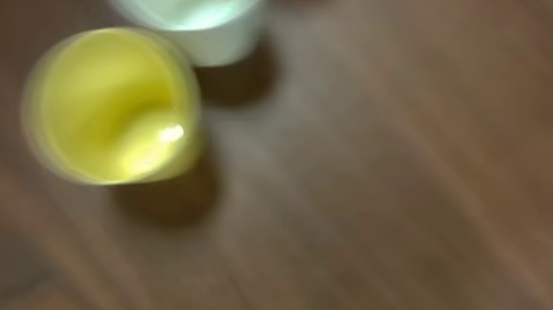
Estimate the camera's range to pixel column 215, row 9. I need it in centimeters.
33.8 centimeters
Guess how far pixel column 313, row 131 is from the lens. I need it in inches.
12.8 inches
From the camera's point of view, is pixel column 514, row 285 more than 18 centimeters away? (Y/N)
Y
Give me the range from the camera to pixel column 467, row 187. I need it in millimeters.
315 millimeters
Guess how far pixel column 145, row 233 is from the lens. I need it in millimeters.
317 millimeters
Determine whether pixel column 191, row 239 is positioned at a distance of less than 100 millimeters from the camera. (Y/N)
N
